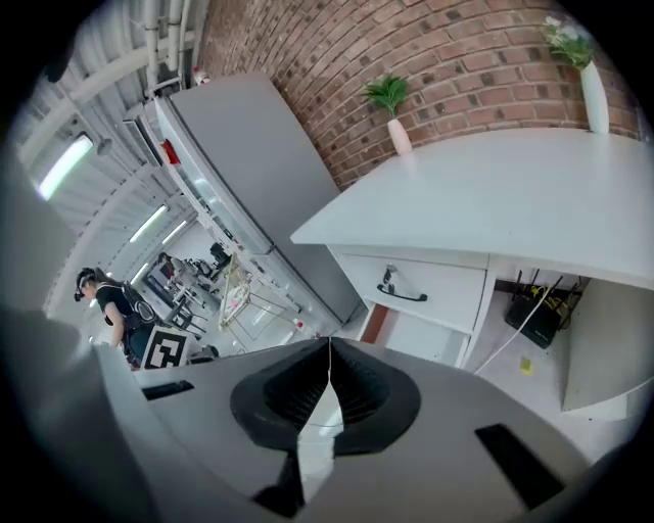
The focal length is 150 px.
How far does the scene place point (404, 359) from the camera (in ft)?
0.23

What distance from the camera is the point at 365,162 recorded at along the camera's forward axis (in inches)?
25.54

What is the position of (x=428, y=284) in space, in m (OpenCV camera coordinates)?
(0.153, 0.038, 0.220)

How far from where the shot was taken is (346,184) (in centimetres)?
80.7

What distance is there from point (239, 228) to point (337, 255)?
1.475 ft

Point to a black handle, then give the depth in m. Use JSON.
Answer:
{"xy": [401, 294], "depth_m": 0.291}

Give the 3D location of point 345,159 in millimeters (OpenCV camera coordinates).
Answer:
(74, -500, 696)

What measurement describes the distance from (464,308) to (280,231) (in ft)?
2.14

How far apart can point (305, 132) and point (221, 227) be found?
0.76m

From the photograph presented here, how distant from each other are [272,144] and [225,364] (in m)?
0.79

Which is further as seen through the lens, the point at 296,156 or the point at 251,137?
the point at 296,156

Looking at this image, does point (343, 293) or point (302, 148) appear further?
point (343, 293)

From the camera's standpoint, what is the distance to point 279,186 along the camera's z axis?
0.62m

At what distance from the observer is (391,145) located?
1.698ft

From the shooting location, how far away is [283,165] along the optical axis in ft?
2.03

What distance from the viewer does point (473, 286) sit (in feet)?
0.53

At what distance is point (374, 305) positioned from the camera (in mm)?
382

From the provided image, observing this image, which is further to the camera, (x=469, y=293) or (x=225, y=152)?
(x=225, y=152)
